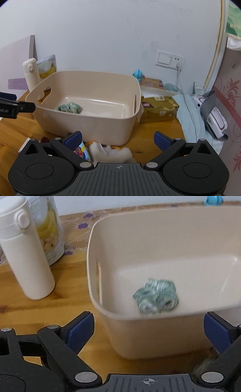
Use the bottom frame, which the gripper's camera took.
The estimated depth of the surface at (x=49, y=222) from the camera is 39.7 centimetres.
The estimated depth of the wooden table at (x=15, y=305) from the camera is 36.8 centimetres.
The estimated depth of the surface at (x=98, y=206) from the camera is 58.2 centimetres.
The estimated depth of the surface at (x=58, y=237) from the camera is 43.5 centimetres.
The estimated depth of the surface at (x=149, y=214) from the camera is 32.4 centimetres.
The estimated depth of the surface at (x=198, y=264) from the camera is 38.4 centimetres.
